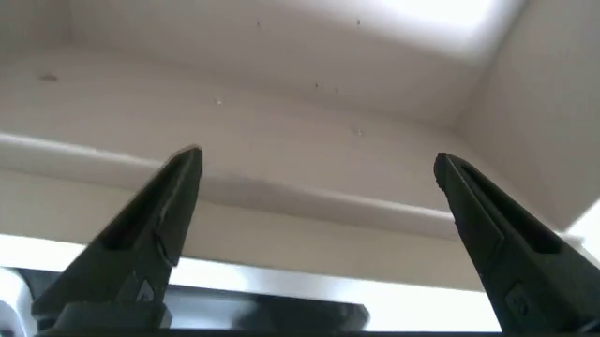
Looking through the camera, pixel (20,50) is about 19cm away.
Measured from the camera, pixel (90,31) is 23cm away.
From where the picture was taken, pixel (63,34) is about 22cm away.
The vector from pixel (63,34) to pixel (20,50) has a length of 4cm.
